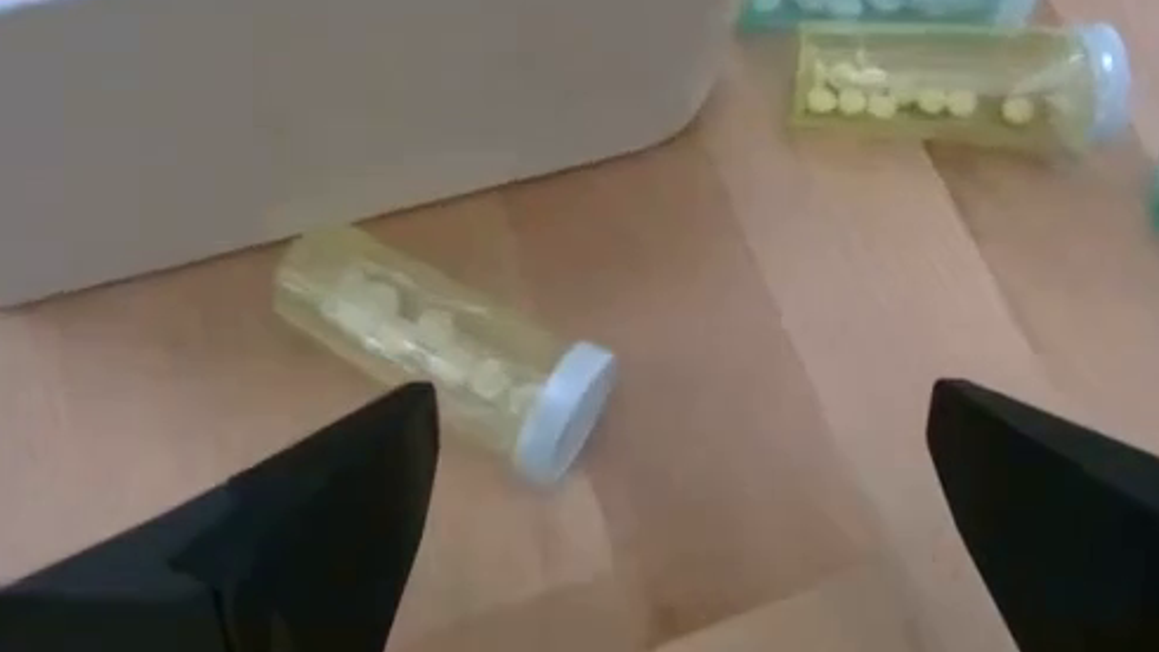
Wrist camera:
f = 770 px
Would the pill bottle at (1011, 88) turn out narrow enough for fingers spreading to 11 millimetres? No
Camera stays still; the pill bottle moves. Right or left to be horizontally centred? Left
